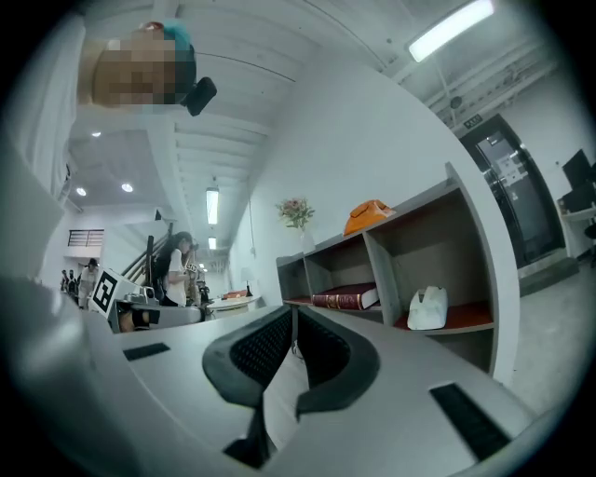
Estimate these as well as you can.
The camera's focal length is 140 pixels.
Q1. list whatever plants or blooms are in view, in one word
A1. flowers

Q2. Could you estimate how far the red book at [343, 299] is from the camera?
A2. 391 mm

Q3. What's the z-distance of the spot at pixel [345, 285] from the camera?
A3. 582 mm

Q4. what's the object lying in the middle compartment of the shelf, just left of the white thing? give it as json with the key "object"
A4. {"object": "dark red book"}

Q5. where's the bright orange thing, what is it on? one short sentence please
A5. the orange thing is on top of the shelf unit.

